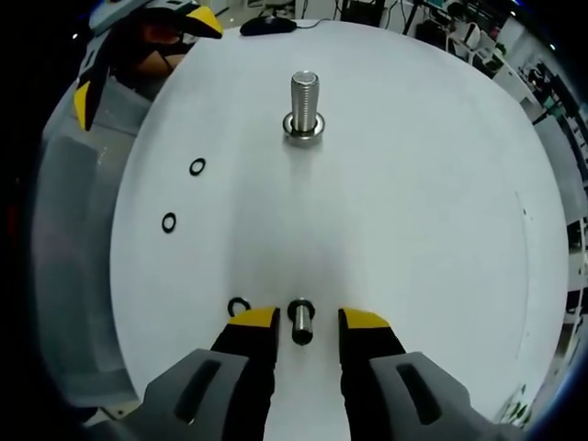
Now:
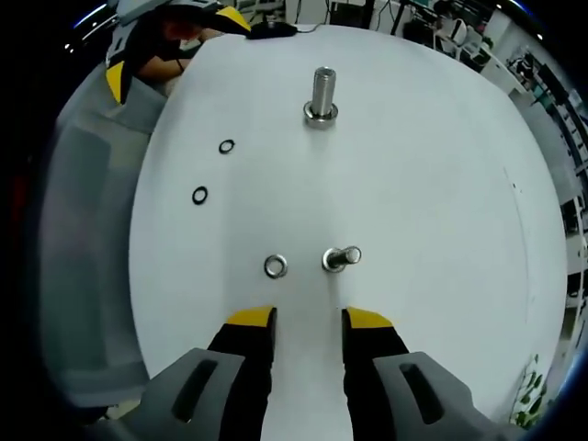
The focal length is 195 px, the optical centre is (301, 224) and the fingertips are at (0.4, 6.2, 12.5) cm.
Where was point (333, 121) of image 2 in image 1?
[320, 137]
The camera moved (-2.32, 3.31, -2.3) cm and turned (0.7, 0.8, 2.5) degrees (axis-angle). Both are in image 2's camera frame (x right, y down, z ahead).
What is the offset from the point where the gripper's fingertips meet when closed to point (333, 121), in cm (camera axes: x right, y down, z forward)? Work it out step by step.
In image 1: (320, 137)
Lens distortion: too large to triangulate
Estimated depth: about 18.0 cm
Right of the camera: about 3.4 cm
Down from the camera: about -10.7 cm
From the fingertips = (right, down, depth) - fingertips = (3.4, -10.7, 18.0) - (0.4, 6.2, 12.5) = (3.0, -16.9, 5.5) cm
Between the fingers? no
